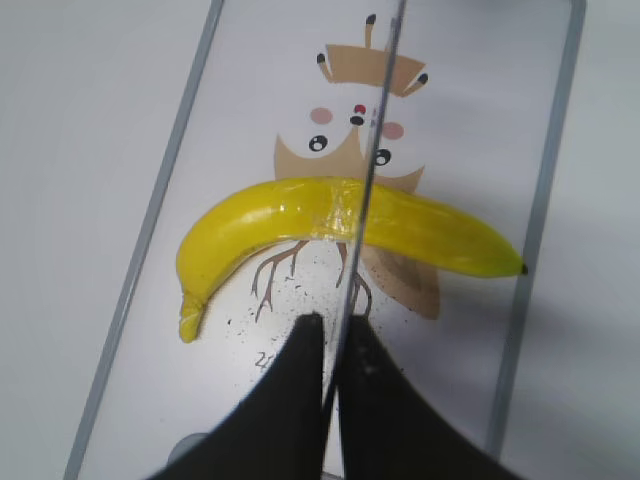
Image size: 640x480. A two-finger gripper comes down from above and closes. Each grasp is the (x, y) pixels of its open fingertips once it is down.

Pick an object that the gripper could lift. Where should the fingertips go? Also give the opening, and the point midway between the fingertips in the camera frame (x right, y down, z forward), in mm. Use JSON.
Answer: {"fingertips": [[314, 163], [336, 271]], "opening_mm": 62, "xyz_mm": [1, -5, 274]}

